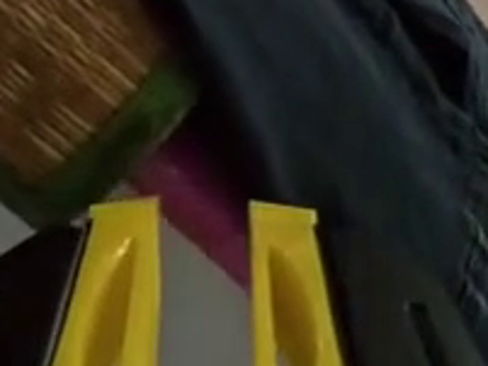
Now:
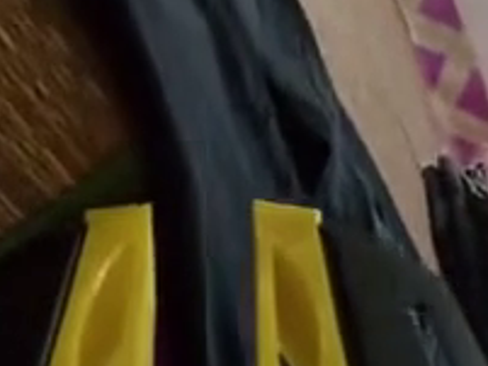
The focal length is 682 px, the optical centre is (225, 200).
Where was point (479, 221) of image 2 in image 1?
out of view
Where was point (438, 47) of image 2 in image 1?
out of view
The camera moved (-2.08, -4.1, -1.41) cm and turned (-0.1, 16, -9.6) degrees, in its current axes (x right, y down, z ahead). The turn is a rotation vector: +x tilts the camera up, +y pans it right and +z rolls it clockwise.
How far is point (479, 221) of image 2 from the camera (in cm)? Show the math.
Match in image 1: out of view, so can't triangulate
Estimated depth ≈ 128.3 cm
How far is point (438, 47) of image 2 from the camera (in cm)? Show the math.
Match in image 1: out of view, so can't triangulate
Estimated depth ≈ 315.5 cm
